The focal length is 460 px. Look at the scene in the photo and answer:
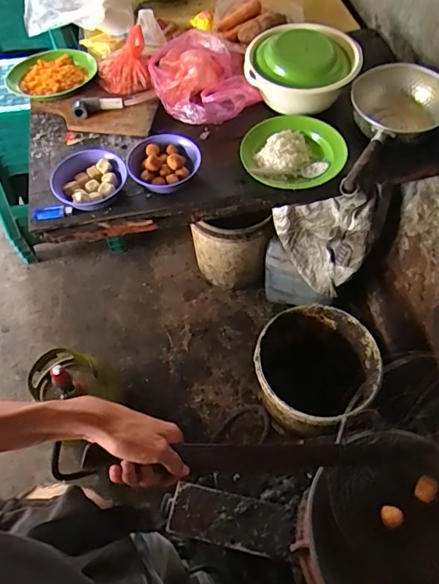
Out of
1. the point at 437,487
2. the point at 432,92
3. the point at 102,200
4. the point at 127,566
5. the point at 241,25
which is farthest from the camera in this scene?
the point at 241,25

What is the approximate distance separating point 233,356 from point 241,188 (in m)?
0.77

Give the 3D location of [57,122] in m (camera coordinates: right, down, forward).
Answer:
(-0.380, -0.399, 1.092)

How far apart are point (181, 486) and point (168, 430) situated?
14.29 inches

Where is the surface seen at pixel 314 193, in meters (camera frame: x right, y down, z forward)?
(0.196, -0.204, 0.957)

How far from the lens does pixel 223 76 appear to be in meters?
1.11

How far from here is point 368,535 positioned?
707 mm

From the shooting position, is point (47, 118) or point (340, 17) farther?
point (340, 17)

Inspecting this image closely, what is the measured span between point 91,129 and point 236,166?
34.8 centimetres

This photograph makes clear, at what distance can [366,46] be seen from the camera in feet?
4.22

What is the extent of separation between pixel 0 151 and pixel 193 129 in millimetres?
671

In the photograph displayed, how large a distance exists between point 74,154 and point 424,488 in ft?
2.95

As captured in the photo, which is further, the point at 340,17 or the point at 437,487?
the point at 340,17

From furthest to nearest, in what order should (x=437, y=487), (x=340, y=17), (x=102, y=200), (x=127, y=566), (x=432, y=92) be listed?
1. (x=340, y=17)
2. (x=432, y=92)
3. (x=102, y=200)
4. (x=437, y=487)
5. (x=127, y=566)

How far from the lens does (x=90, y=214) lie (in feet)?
3.12

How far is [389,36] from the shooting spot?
48.59 inches

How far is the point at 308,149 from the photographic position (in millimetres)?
996

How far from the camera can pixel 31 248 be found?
172.4 centimetres

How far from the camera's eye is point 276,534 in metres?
0.78

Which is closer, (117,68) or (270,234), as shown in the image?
(117,68)

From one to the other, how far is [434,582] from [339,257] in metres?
0.83

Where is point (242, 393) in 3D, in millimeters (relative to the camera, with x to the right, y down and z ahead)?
(74, 330, 1505)

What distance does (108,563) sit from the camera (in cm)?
41.8
